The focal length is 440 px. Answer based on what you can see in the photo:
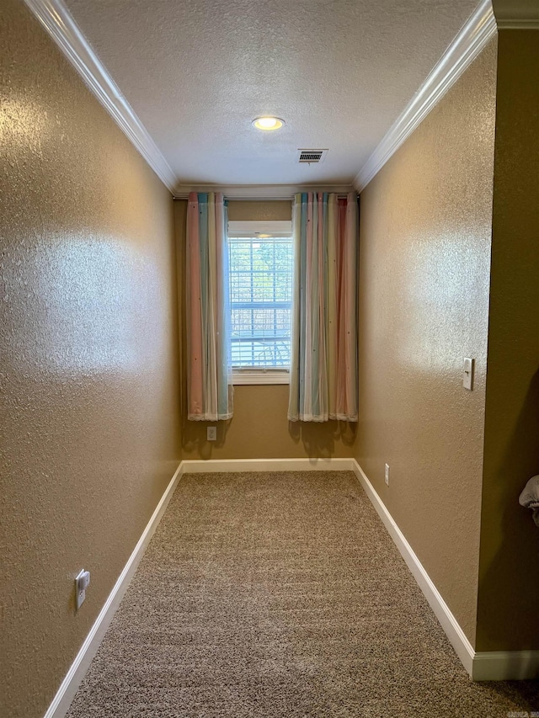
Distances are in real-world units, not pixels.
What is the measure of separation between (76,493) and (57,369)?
0.48 m

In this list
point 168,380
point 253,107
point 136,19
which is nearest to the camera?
point 136,19

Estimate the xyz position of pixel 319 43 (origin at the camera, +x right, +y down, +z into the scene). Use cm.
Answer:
(18, -116, 161)

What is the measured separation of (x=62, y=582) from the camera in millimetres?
1495

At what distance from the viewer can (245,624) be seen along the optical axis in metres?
1.92

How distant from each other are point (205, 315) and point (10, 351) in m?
2.41

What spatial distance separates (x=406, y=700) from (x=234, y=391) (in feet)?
8.35

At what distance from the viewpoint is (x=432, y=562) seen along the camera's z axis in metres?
2.01

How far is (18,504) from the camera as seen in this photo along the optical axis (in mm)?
1229

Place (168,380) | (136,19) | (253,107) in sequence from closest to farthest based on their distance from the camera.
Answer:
(136,19) < (253,107) < (168,380)

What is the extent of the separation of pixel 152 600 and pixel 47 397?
1242 millimetres

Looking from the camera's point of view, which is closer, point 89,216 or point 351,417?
point 89,216

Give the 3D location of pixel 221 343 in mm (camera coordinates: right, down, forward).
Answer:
(-394, -132, 3613)

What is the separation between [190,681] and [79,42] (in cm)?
235

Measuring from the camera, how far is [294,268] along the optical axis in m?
3.53

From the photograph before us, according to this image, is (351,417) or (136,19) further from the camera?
(351,417)

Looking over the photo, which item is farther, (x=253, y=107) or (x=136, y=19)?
(x=253, y=107)

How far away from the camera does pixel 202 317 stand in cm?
358

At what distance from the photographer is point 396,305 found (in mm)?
2547

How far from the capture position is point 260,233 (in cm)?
364

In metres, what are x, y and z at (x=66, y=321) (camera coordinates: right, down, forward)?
(-0.71, -0.13, 1.52)

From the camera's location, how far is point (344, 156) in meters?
2.84

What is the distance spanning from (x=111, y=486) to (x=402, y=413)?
61.0 inches
